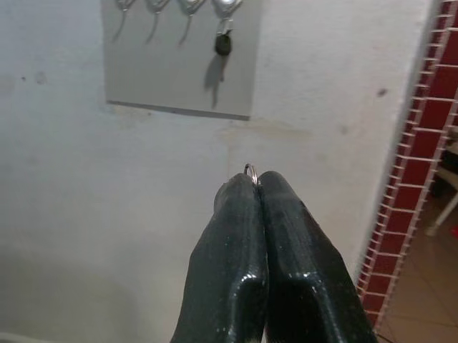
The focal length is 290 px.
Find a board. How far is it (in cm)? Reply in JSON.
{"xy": [179, 64], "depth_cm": 52.3}
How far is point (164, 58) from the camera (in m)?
0.522
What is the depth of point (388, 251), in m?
0.590
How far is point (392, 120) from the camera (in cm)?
52.7
